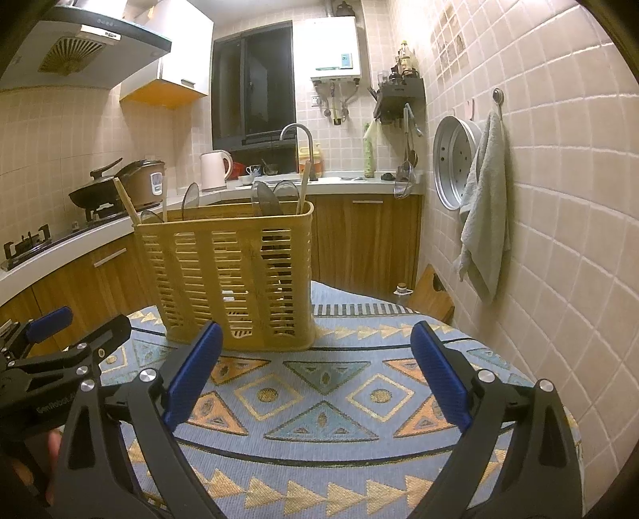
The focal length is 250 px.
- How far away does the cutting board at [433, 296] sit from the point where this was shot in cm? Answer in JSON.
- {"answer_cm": 85.9}
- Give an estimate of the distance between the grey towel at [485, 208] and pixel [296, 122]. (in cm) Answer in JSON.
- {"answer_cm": 154.9}
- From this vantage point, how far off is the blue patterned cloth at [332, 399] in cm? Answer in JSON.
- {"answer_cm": 19.3}
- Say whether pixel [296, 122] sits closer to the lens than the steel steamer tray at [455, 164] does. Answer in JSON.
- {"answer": false}
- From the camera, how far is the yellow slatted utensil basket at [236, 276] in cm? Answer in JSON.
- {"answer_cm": 21.6}
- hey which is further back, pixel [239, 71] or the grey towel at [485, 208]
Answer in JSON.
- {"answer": "pixel [239, 71]"}
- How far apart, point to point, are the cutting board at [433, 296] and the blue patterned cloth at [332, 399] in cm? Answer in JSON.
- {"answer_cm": 79.1}
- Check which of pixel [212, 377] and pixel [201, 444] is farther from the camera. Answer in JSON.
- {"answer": "pixel [212, 377]"}
